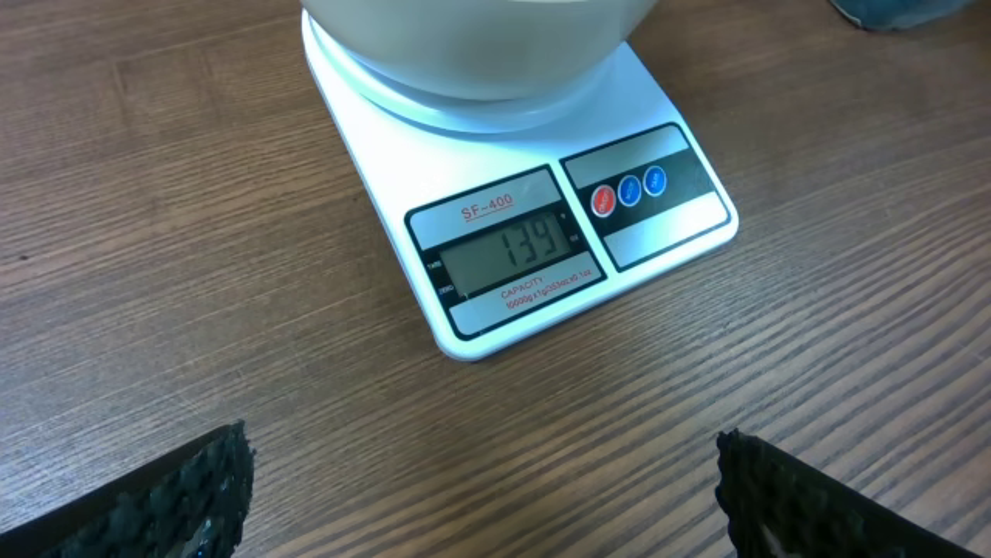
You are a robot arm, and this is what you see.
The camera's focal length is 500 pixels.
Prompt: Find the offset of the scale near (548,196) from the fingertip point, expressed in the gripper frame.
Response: 2.2 cm to the right, then 1.1 cm up, then 13.5 cm forward

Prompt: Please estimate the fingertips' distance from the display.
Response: About 11.5 cm

